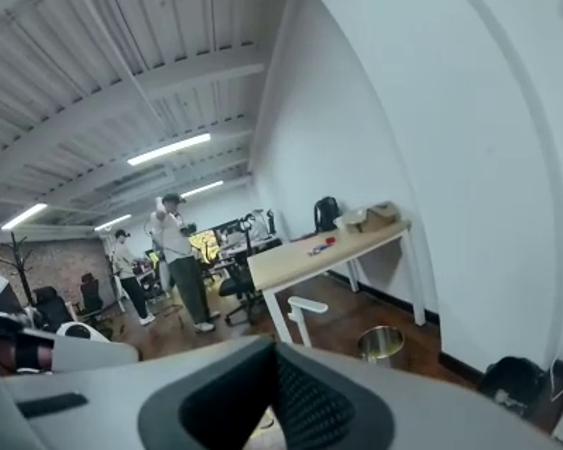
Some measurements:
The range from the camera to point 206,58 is one hundred ninety-two centimetres.
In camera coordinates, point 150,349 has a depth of two hundred twenty centimetres.
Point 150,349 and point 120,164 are three hundred twenty-four centimetres apart.
